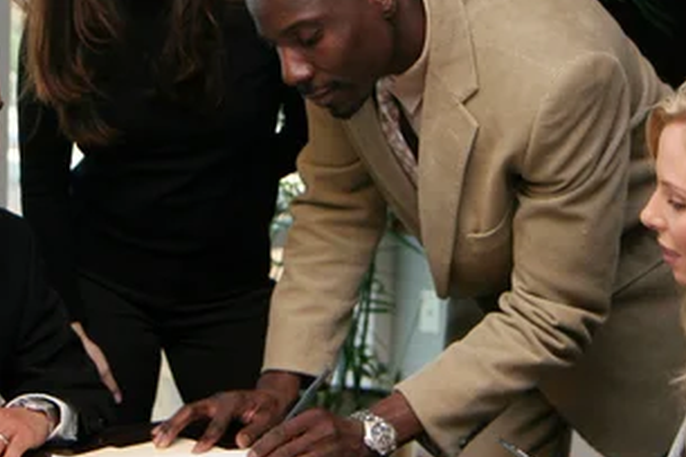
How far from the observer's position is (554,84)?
1.87 meters

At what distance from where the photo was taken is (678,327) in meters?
2.15

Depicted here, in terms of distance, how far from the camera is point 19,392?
82.1 inches

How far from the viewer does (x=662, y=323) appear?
214 cm

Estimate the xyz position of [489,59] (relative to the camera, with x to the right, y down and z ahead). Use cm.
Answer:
(19, -22, 194)

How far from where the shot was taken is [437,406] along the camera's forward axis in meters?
1.88

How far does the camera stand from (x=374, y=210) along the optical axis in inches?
90.2

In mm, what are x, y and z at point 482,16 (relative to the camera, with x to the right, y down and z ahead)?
(185, -281, 1972)

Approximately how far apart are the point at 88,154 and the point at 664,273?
36.7 inches

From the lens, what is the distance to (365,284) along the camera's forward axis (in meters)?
3.74

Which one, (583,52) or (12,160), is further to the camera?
(12,160)

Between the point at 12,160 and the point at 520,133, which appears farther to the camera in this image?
the point at 12,160

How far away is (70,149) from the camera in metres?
2.47

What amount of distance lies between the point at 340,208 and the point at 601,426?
51 cm

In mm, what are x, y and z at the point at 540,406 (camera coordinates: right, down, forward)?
(302, 271, 2275)

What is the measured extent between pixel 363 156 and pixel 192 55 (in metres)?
0.35

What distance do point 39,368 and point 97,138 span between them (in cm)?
42

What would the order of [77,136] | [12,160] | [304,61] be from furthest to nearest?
[12,160] → [77,136] → [304,61]

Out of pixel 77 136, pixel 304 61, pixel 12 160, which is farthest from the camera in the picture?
pixel 12 160

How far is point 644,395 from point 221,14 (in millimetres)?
875

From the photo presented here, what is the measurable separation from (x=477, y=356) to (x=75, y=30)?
87cm

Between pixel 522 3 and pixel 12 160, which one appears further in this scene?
pixel 12 160

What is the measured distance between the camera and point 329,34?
6.00ft
